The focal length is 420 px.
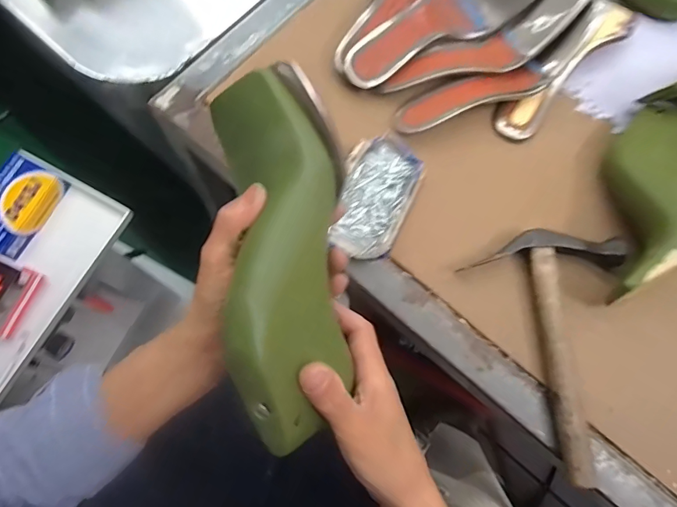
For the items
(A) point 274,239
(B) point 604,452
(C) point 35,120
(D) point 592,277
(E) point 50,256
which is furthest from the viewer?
(C) point 35,120

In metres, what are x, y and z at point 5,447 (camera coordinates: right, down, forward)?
(-0.241, 0.141, 0.282)

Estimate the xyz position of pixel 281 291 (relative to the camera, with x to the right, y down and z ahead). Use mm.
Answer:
(-37, 24, 264)

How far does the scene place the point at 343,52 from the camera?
47.4 cm

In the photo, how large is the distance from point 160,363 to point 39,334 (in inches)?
11.00

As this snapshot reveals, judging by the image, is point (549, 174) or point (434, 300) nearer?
point (434, 300)

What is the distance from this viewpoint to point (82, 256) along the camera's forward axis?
1.596ft

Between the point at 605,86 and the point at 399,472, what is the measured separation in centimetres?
49.2

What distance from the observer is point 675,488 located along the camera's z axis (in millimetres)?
403

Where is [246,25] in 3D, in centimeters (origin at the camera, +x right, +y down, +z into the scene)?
(-11.2, -27.4, 49.9)

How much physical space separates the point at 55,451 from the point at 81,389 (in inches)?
1.77

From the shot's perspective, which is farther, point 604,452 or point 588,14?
point 588,14

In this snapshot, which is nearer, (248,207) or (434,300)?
(248,207)

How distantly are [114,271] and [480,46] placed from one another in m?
0.709

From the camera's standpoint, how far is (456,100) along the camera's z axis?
484 millimetres

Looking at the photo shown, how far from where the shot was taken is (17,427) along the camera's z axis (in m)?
0.289

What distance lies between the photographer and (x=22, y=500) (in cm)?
27.6

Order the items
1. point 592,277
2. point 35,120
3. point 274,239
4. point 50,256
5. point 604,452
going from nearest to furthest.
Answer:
point 274,239, point 604,452, point 592,277, point 50,256, point 35,120

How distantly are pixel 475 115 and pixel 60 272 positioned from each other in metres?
0.522

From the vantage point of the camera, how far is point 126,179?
1.391 metres

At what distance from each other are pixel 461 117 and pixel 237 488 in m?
0.457

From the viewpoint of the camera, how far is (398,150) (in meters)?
0.457

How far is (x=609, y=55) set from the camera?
0.530 metres
